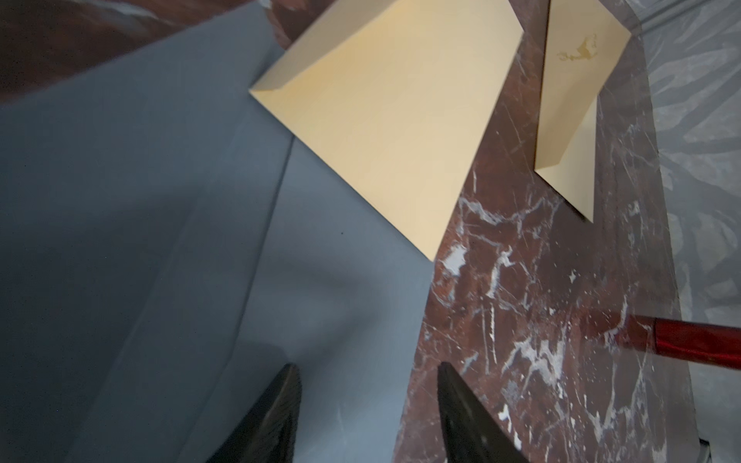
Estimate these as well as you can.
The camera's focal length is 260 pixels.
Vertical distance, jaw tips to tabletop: 18 mm.
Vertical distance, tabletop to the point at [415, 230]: 0 mm.
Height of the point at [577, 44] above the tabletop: 22 mm.
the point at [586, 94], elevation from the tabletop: 29 mm.
